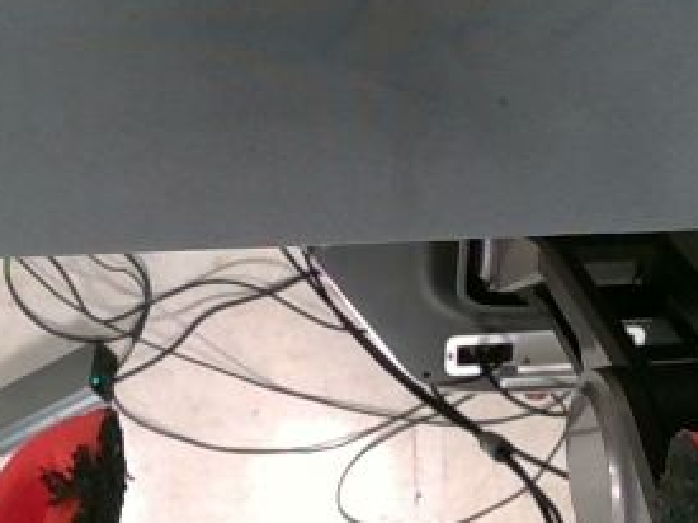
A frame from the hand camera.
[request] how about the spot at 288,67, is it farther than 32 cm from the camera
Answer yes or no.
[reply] No.
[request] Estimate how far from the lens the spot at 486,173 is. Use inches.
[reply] 9.8
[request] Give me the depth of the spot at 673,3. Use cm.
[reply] 22.5
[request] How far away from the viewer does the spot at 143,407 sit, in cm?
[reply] 155.3
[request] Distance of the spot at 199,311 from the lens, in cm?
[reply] 143.4
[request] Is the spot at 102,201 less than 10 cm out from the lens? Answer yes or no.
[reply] No.
